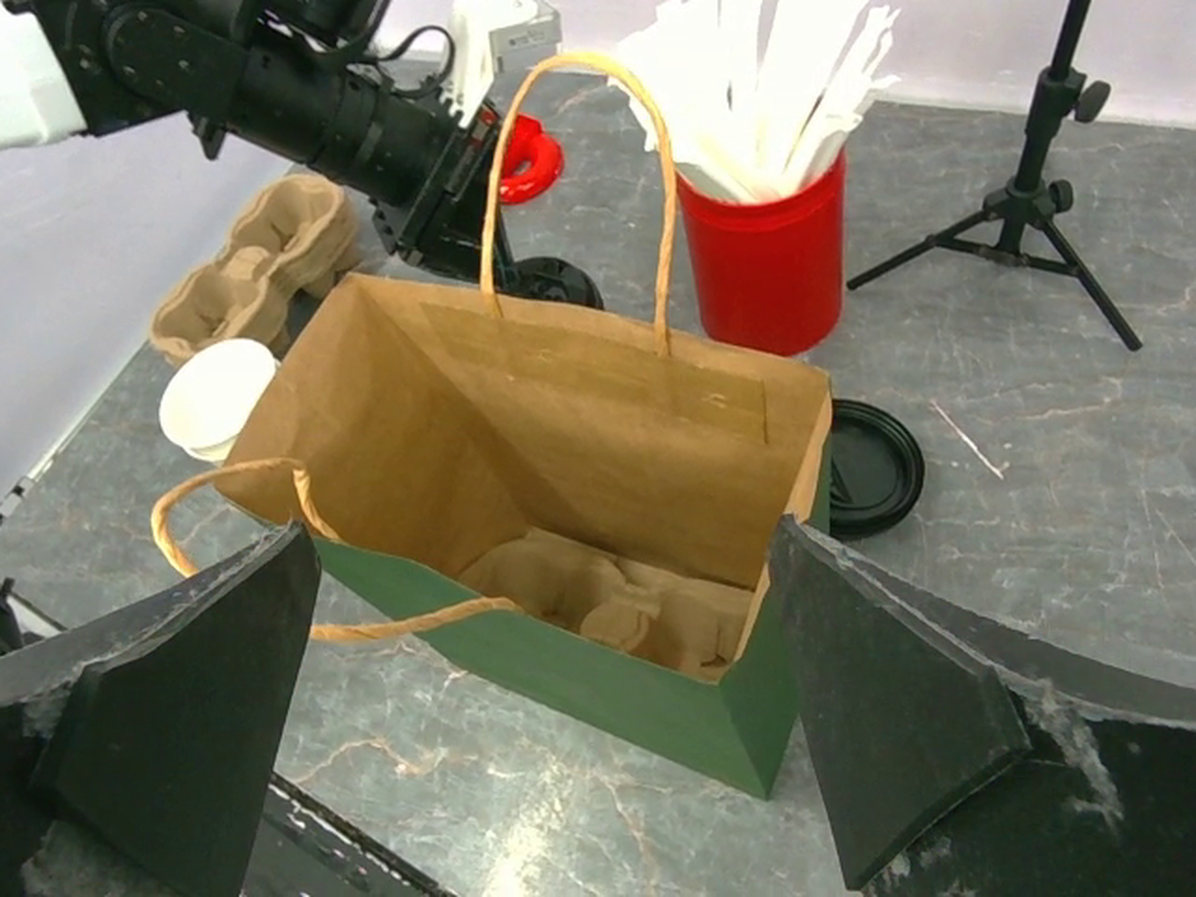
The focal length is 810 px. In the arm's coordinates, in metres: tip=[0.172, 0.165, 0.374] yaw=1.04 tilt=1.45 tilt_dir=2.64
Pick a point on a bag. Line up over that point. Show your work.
Bag: pixel (555, 456)
Spot straight below the gripper: (732, 818)
Error right in the picture ≈ -0.059 m
Error up in the picture ≈ 0.159 m
Picture right, in the arm's axes = (cos(yaw), sin(yaw)) = (cos(1.04), sin(1.04)) = (0.506, 0.862)
Picture up, in the arm's axes = (-sin(yaw), cos(yaw)) = (-0.862, 0.506)
Move = error right × picture right + error up × picture up = -0.059 × (0.506, 0.862) + 0.159 × (-0.862, 0.506) = (-0.167, 0.030) m
Goal = tip + move = (0.172, 0.165) + (-0.167, 0.030) = (0.005, 0.195) m
Length of the move = √((-0.167)² + 0.030²) = 0.170 m
Lined up before the move (within 0.02 m)? 0.170 ≥ 0.02, so no
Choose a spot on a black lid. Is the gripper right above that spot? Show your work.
Black lid: pixel (875, 456)
Spot straight below the gripper: (732, 818)
Error right in the picture ≈ 0.117 m
Error up in the picture ≈ 0.207 m
Picture right, in the arm's axes = (cos(yaw), sin(yaw)) = (cos(1.04), sin(1.04)) = (0.506, 0.862)
Picture up, in the arm's axes = (-sin(yaw), cos(yaw)) = (-0.862, 0.506)
Move = error right × picture right + error up × picture up = 0.117 × (0.506, 0.862) + 0.207 × (-0.862, 0.506) = (-0.119, 0.206) m
Goal = tip + move = (0.172, 0.165) + (-0.119, 0.206) = (0.053, 0.371) m
Length of the move = √((-0.119)² + 0.206²) = 0.238 m
Lined up (within 0.02 m)? 0.238 ≥ 0.02, so no
